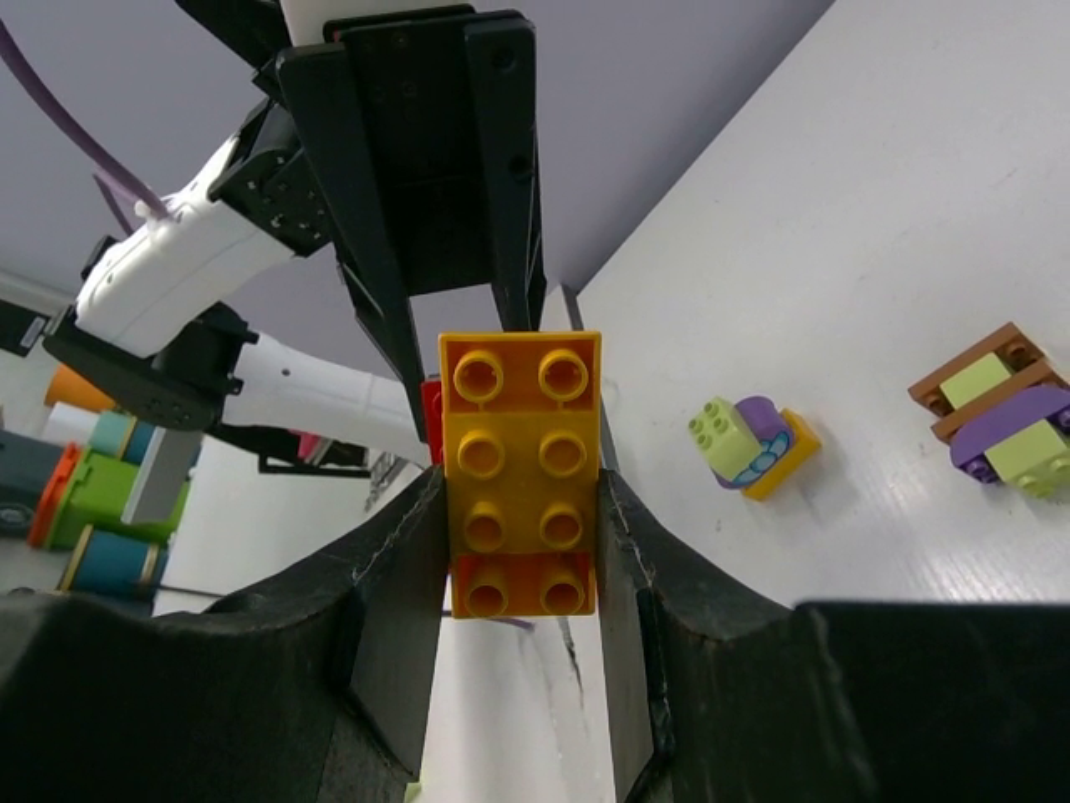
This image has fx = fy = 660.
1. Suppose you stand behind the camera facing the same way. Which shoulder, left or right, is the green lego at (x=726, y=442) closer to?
right
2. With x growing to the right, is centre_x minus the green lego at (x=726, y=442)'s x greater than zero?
no
